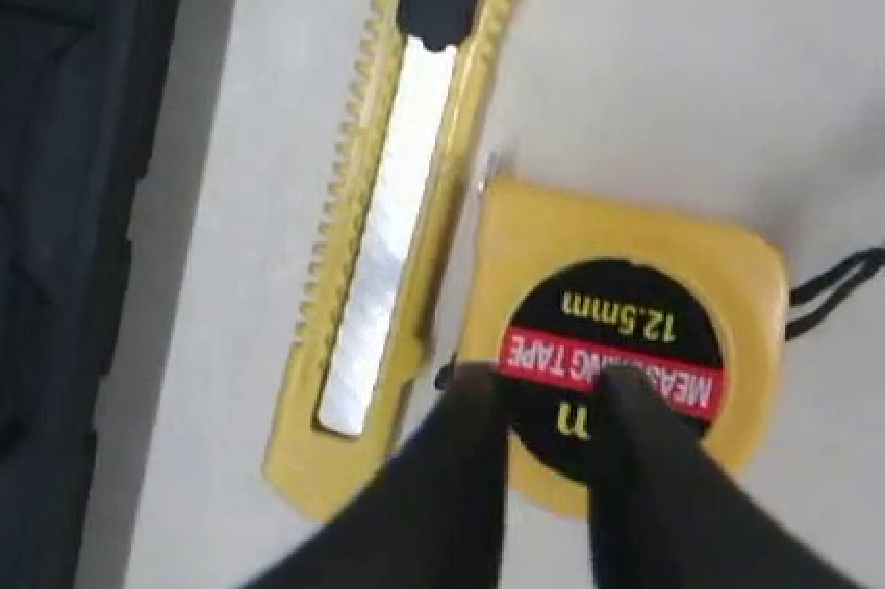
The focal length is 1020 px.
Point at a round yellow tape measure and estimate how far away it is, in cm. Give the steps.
Position in the image: (588, 286)
Edges: (462, 334), (774, 386)
Span in pixels = sqrt((774 - 462)^2 + (386 - 334)^2) = 316 px
True span ≈ 5.7 cm
Depth = focal length * true span / span in pixels = 1020 * 5.7 / 316 = 18.4 cm
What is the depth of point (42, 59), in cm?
19.5
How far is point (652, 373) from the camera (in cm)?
18.5
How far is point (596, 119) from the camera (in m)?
0.20
